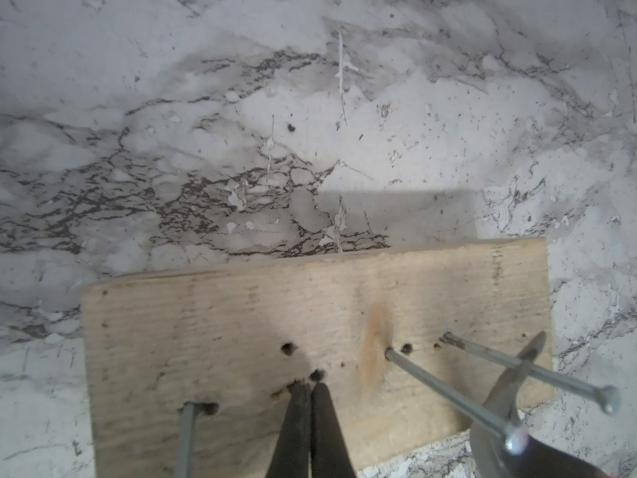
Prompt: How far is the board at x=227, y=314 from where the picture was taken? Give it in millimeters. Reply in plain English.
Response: Depth: 87 millimetres.

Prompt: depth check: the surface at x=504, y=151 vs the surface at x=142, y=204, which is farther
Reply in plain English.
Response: The surface at x=504, y=151 is farther.

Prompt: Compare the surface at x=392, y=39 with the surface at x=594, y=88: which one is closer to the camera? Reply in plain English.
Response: The surface at x=392, y=39 is closest.

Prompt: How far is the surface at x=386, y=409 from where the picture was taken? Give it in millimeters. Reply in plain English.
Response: 107 millimetres, roughly.

